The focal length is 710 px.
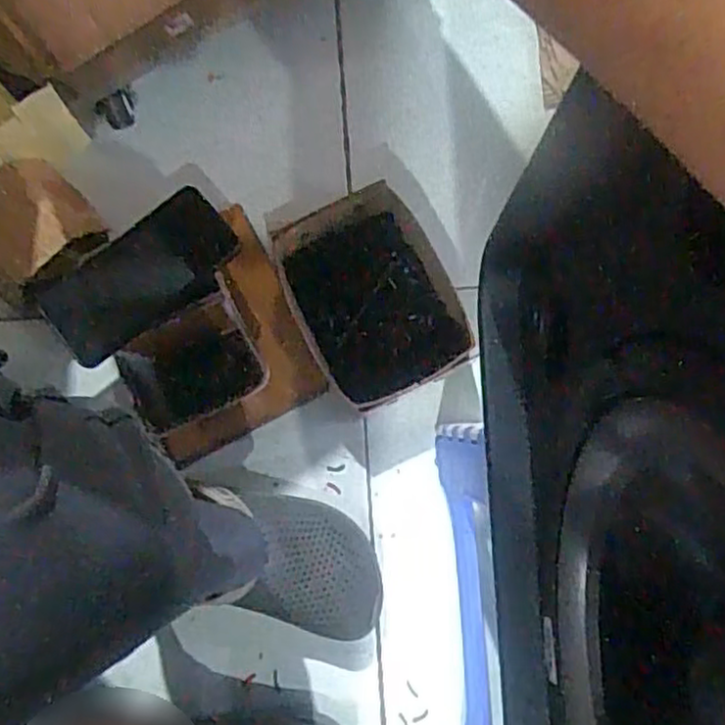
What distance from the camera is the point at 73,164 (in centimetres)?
67.5

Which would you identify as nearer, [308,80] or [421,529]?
[421,529]

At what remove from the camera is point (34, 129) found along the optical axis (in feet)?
2.12

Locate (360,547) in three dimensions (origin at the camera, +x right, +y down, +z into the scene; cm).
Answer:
(-0.2, 16.2, 62.5)

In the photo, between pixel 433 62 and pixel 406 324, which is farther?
pixel 433 62

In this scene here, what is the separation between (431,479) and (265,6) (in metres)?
0.49

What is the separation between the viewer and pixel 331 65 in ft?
2.39

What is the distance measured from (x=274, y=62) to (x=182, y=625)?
54.7 cm

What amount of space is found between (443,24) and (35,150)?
432 millimetres

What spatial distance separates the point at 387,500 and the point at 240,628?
6.76 inches

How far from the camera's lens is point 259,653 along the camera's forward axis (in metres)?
0.63

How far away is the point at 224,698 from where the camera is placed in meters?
0.62

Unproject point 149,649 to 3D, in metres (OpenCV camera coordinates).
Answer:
(-0.189, 0.254, 0.631)

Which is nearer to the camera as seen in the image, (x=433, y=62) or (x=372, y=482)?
(x=372, y=482)

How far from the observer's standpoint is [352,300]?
67.3cm

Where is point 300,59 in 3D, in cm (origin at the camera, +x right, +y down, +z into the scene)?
(-6.3, -30.6, 71.8)

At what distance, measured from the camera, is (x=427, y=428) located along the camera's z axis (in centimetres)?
66.3

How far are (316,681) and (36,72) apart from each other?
1.934 feet

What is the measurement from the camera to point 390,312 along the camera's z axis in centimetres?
67.6

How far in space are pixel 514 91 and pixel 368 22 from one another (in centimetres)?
16.8

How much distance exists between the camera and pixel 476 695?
621mm
